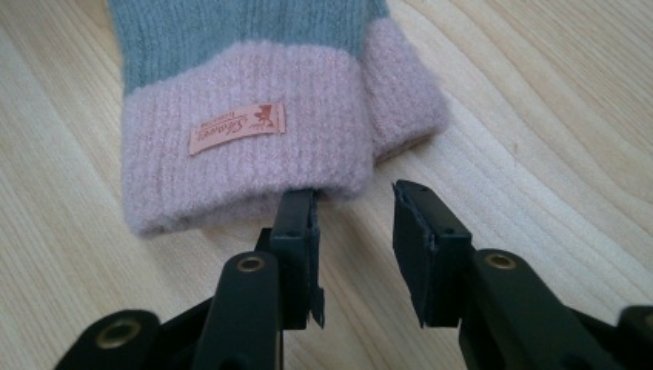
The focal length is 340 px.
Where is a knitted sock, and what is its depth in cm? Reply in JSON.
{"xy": [221, 56], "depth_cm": 11.5}
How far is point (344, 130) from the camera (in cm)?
10.9
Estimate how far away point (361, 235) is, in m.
0.129
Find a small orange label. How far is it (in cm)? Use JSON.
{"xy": [259, 119], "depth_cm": 10.5}
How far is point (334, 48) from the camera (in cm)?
12.0
